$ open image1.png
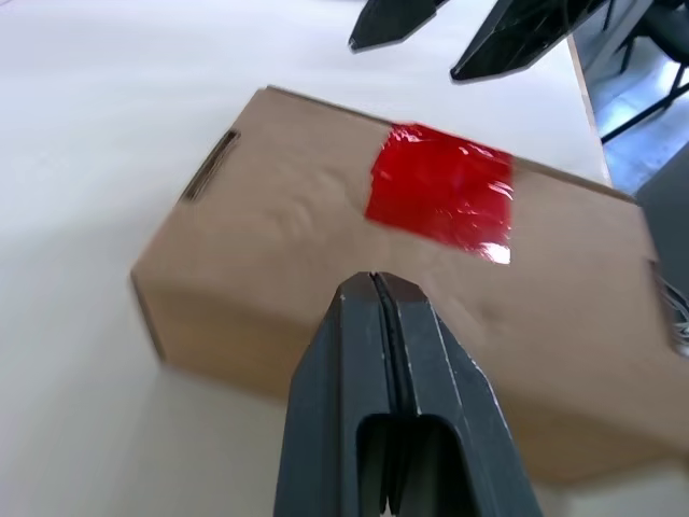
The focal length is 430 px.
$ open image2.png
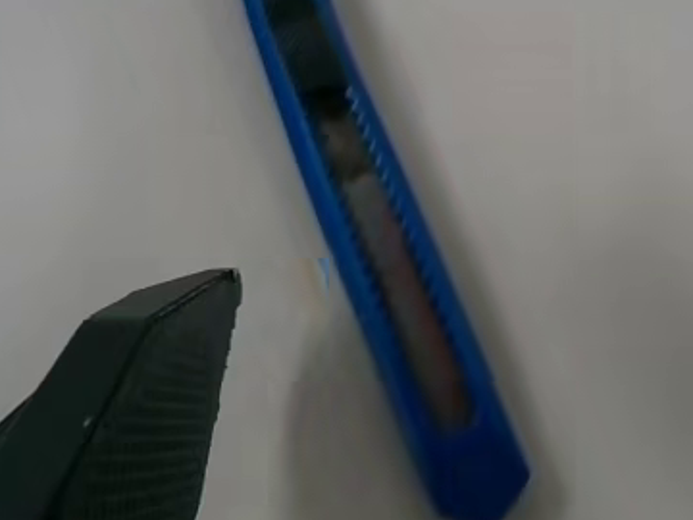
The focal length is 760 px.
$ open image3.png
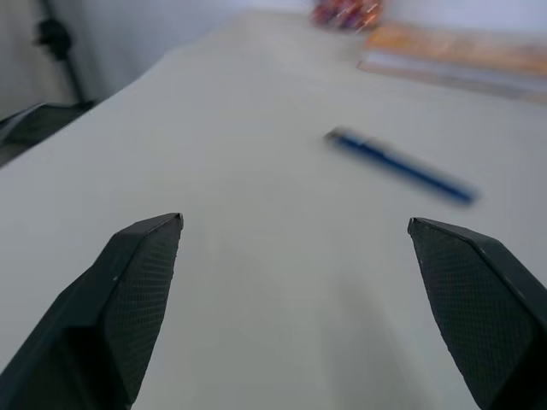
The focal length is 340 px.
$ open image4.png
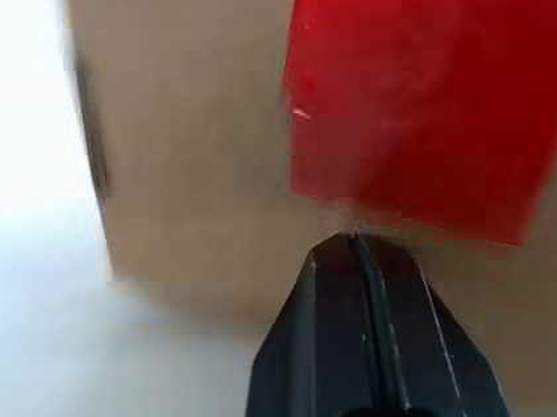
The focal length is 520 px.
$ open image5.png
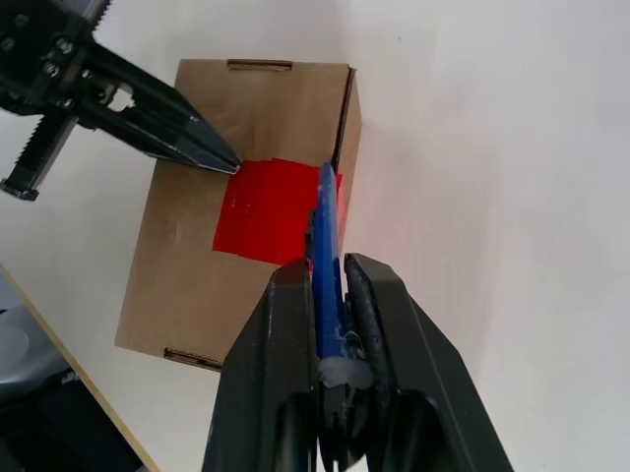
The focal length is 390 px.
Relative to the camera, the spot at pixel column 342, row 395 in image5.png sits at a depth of 0.06 meters.
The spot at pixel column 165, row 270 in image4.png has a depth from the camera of 0.11 meters.
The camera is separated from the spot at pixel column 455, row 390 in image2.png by 0.11 meters.
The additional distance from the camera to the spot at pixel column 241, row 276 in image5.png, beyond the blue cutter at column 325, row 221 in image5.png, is 0.05 meters.
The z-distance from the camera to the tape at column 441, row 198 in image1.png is 0.14 meters.
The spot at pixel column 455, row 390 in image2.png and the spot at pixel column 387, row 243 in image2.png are 0.03 meters apart.
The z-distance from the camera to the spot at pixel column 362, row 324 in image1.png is 0.07 meters.
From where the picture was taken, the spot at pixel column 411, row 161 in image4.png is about 0.07 meters away.
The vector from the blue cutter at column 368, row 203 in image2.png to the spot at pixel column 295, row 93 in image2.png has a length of 0.03 meters.
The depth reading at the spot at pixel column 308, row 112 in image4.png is 0.08 meters.
